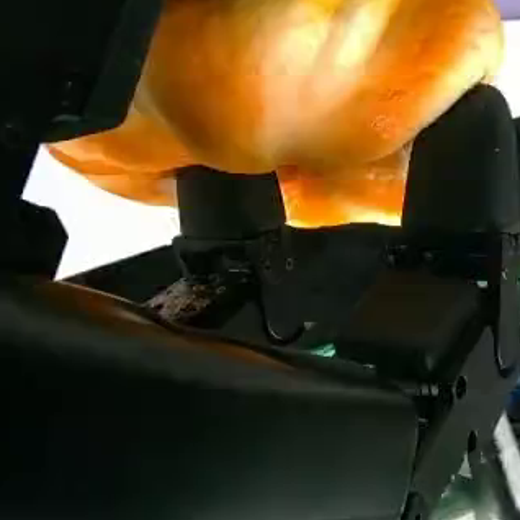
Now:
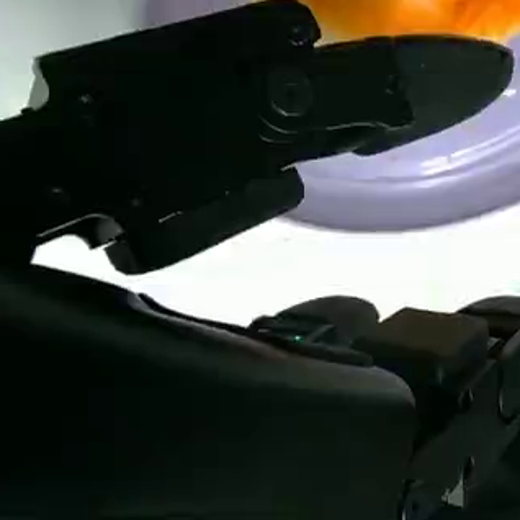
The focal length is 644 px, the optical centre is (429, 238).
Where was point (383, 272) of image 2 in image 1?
[507, 44]
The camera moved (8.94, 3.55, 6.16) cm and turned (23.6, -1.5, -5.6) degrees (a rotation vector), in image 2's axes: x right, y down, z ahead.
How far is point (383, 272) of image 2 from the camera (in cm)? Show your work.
Match in image 1: (507, 44)
Lens distortion: small
Without the rotation = (507, 44) rotated by (-23.6, 1.5, 5.6) degrees = (527, 324)
Disparity in x = 527 − 383 = 144 px
Pixels from centre = 527 − 429 = 98 px
Depth = (focal length × move right − pixels from centre × move ahead) / disparity = (644 × 8.94 − 98 × 6.16) / 144 = (5757.36 − 603.68) / 144 = 5153.68 / 144 = 35.8 cm
